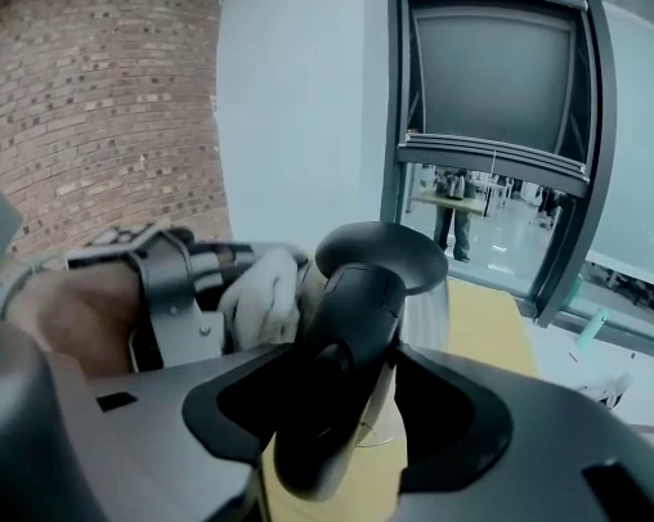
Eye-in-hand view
Is pixel (184, 282) nearer to the point the photo was taken from than pixel (272, 235)? Write 1 for yes and 0 for no.
1
distance from pixel (272, 235) to pixel (164, 216) (centimeters)?
74.6 cm or so.
farther from camera: pixel (354, 116) or pixel (210, 316)?
Pixel (354, 116) lies farther out.
Looking at this photo, is pixel (246, 323) farther from the camera than pixel (453, 181)? Write 1 for yes and 0 for no.
0
